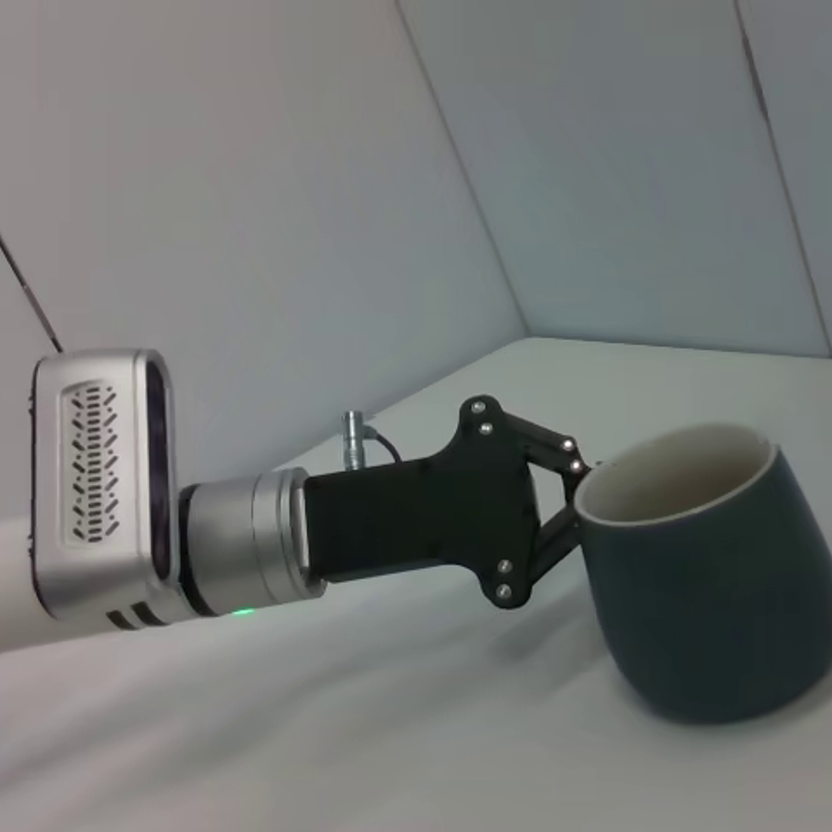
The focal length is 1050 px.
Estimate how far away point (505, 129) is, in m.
0.839
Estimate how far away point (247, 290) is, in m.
0.847
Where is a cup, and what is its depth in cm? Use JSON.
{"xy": [725, 579], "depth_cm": 37.4}
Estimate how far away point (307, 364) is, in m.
0.884
